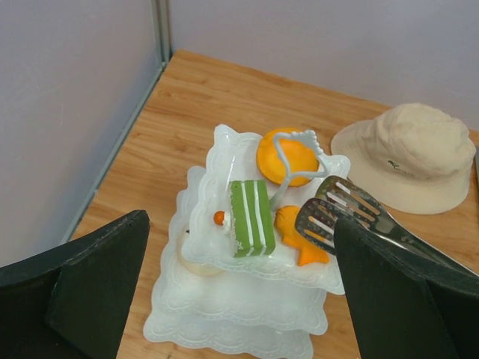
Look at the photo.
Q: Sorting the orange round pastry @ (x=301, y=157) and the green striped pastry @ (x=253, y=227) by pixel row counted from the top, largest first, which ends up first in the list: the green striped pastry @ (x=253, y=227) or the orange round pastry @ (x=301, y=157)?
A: The green striped pastry.
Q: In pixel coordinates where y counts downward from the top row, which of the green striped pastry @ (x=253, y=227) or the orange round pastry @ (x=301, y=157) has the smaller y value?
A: The orange round pastry.
